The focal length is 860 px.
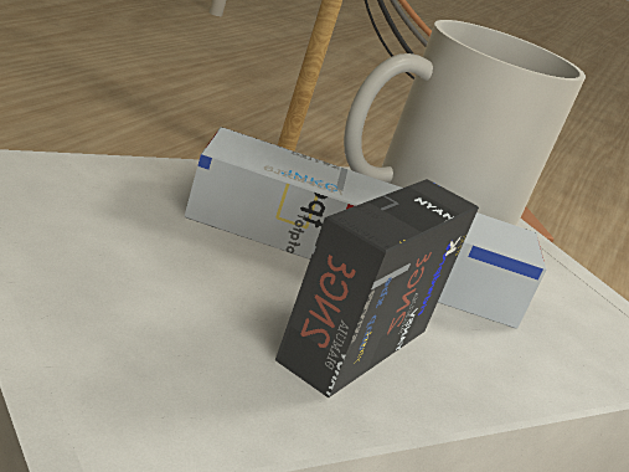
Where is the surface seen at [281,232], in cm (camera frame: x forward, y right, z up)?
(43.5, -1.7, 0.2)

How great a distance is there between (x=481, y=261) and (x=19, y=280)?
0.721 ft

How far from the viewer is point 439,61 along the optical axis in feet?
1.518

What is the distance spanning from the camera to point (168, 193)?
45.8cm

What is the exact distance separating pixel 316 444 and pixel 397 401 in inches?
2.04

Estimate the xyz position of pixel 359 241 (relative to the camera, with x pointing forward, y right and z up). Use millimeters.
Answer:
(317, 16, -2)

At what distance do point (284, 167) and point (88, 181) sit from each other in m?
0.102

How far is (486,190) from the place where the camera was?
1.548ft

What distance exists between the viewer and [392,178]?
0.496 m

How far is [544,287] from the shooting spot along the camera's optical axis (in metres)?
0.498

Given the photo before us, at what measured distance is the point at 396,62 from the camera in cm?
46.0

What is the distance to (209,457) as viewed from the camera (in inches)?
11.51

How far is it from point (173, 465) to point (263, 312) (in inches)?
4.35

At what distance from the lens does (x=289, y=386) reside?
0.341 m
